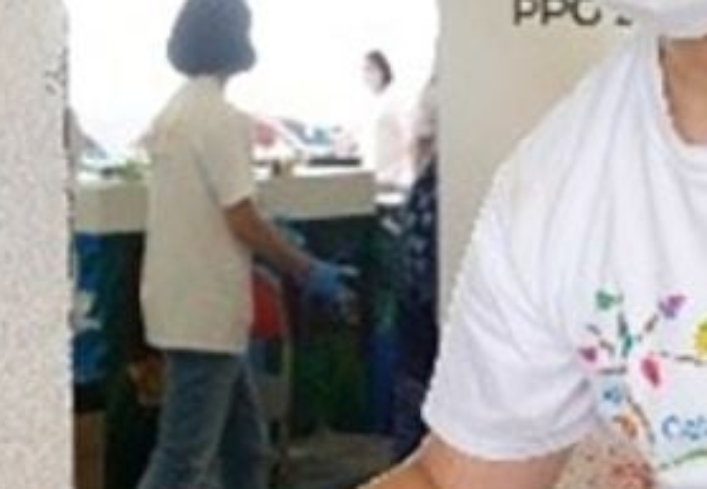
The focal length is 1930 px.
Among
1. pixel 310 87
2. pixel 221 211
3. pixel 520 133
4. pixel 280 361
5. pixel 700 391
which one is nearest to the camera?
pixel 700 391

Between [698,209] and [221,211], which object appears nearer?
[698,209]

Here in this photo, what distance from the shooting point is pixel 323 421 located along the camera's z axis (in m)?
5.78

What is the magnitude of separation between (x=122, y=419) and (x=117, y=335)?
0.22 metres

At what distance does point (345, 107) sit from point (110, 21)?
1.53 m

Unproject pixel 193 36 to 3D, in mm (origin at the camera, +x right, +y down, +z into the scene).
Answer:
(-356, -464, 4344)

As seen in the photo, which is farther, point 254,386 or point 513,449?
point 254,386

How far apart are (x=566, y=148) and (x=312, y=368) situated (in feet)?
14.5

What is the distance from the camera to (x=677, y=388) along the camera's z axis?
126 cm

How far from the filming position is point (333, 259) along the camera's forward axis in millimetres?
5772

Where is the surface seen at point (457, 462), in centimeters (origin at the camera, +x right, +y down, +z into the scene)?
(8, 16, 141)

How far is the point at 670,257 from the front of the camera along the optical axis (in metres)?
1.26

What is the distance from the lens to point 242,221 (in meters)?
4.38

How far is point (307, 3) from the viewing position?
9.59 metres

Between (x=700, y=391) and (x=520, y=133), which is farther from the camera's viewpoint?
(x=520, y=133)

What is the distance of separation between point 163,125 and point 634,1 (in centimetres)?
319

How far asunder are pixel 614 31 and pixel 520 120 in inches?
5.5

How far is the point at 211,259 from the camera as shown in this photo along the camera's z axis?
440 cm

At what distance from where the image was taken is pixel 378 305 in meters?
5.87

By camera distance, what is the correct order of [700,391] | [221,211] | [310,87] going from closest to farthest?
[700,391] < [221,211] < [310,87]

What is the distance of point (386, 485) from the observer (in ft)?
4.65

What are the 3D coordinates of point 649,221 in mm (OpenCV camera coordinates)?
(197, -15, 1277)

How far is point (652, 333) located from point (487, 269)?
0.14 metres
